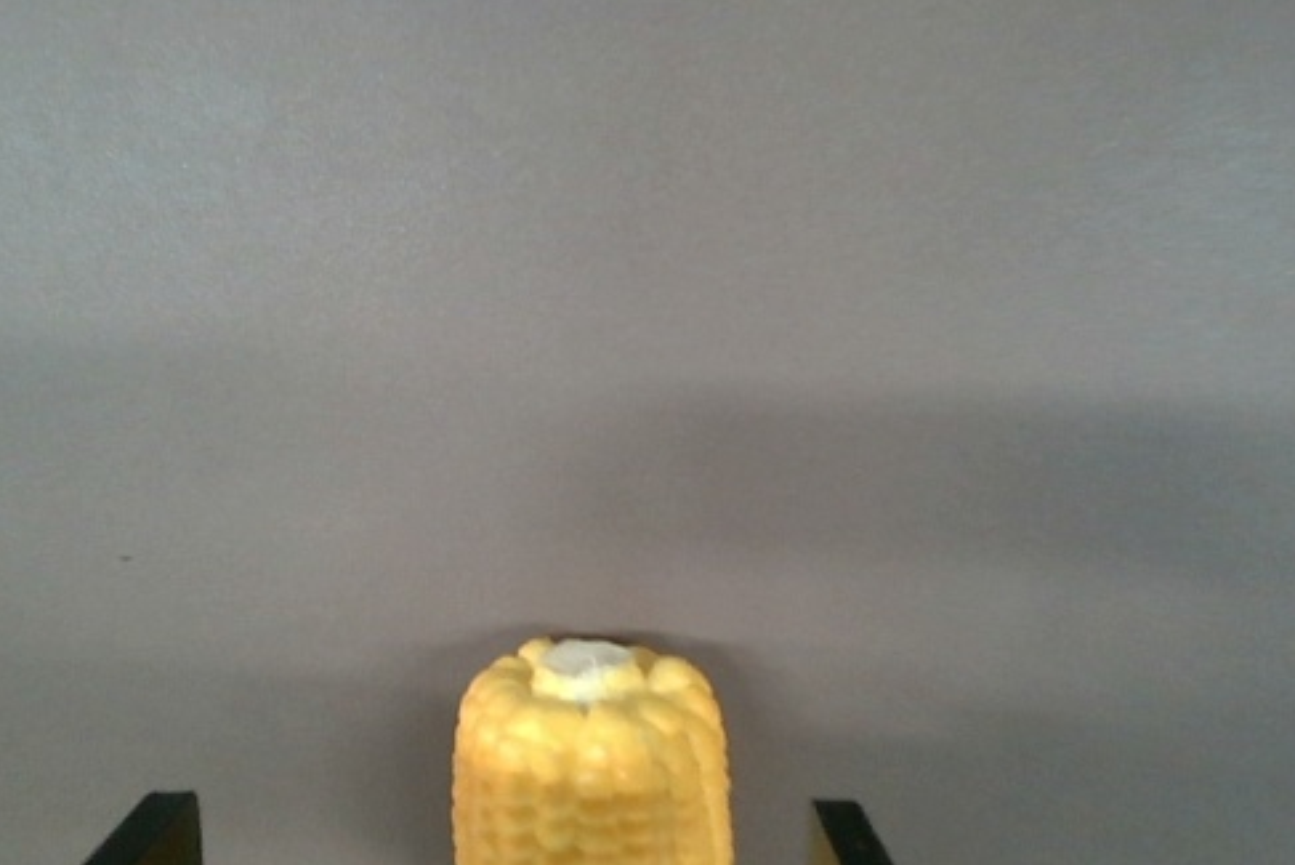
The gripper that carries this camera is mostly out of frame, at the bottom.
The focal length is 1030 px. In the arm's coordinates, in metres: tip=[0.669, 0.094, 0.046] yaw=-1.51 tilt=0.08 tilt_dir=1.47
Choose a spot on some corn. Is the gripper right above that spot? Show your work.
Corn: at (588, 802)
Going straight down, the gripper lands at: (520, 800)
Error right in the picture ≈ 0.011 m
Error up in the picture ≈ 0.000 m
Picture right, in the arm's axes = (cos(yaw), sin(yaw)) = (cos(-1.51), sin(-1.51)) = (0.061, -0.998)
Picture up, in the arm's axes = (-sin(yaw), cos(yaw)) = (0.998, 0.061)
Move = error right · picture right + error up · picture up = 0.011 · (0.061, -0.998) + 0.000 · (0.998, 0.061) = (0.001, -0.011) m
Goal = tip + move = (0.669, 0.094) + (0.001, -0.011) = (0.670, 0.083) m
Distance to move = √(0.001² + (-0.011)²) = 0.011 m
Lined up (within 0.02 m)? 0.011 < 0.02, so yes
